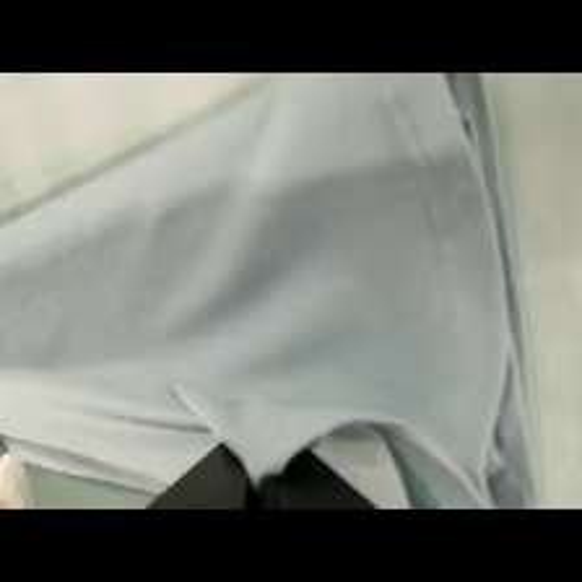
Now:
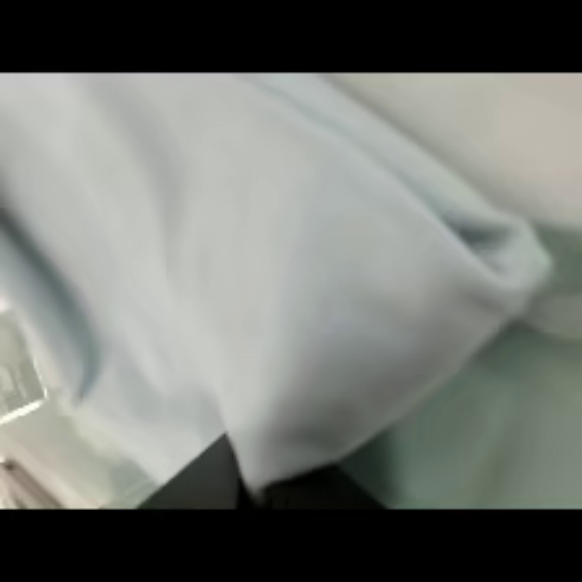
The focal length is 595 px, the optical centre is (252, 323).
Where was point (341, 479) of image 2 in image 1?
on the gripper
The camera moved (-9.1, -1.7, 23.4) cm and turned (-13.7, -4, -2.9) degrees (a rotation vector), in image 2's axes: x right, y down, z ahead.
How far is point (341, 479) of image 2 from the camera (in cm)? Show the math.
Same point in image 1: it moves with the camera, so can't triangulate
Depth by eye: about 14.6 cm
